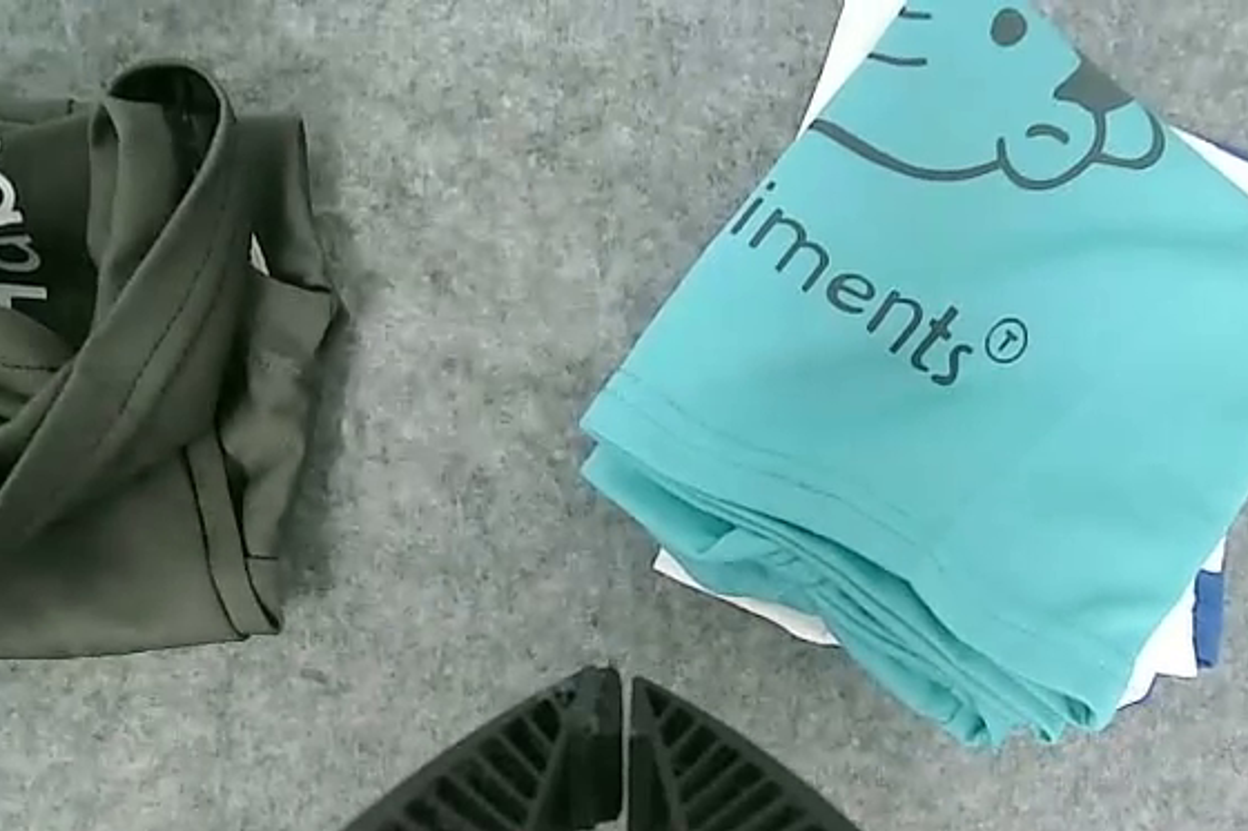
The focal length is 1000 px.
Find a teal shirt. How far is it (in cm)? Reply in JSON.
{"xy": [1070, 448], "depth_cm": 25.3}
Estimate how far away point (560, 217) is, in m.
0.287
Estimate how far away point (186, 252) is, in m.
0.229
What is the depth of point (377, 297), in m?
0.278
